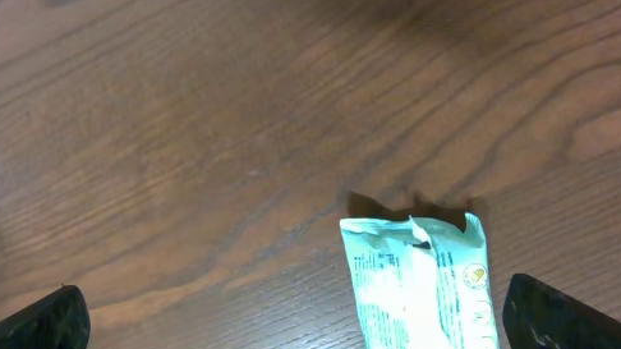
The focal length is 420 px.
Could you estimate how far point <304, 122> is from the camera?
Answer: Close to 26 centimeters.
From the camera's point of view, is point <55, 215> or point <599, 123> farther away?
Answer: Point <55, 215> is further away.
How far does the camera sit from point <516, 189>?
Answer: Close to 24 centimeters.
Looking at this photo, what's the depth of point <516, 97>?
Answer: It's roughly 24 centimeters from the lens.
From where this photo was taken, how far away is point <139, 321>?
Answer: About 29 centimeters.
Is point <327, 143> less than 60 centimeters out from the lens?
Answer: yep
